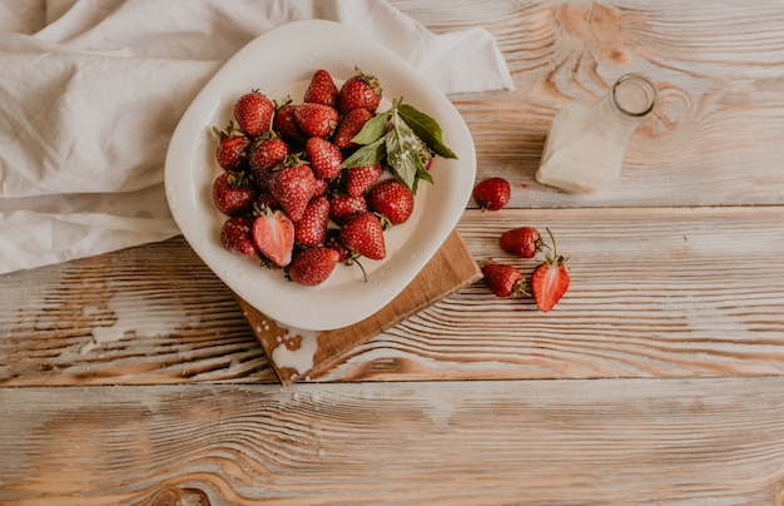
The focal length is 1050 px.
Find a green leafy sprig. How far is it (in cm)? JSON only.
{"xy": [401, 143], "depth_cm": 77.9}
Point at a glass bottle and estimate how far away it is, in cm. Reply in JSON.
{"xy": [595, 137], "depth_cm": 84.6}
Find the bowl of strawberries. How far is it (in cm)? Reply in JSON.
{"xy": [318, 175], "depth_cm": 78.4}
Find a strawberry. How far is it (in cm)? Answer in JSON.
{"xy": [550, 279], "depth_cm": 86.8}
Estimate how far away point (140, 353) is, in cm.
85.9
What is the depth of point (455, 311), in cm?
87.9
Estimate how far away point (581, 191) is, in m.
0.894
